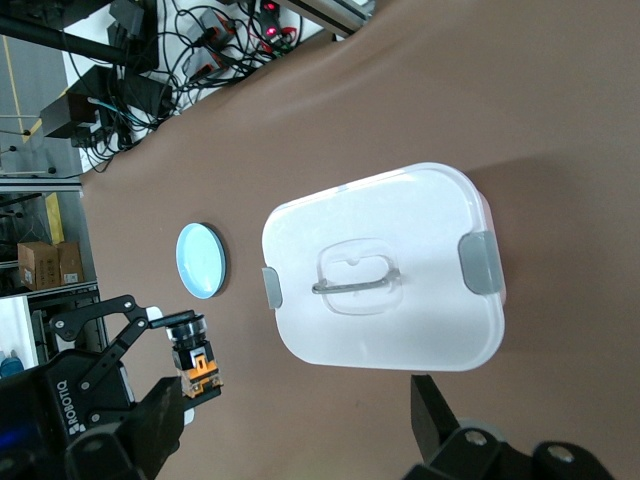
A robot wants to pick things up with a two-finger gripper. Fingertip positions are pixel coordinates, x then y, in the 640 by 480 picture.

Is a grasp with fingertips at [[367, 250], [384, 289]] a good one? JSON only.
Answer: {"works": false, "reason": "misses"}

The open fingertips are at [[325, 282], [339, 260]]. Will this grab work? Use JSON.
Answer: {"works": false, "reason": "finger_hits_object"}

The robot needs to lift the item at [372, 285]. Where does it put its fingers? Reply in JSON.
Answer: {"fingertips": [[347, 276], [350, 296]]}

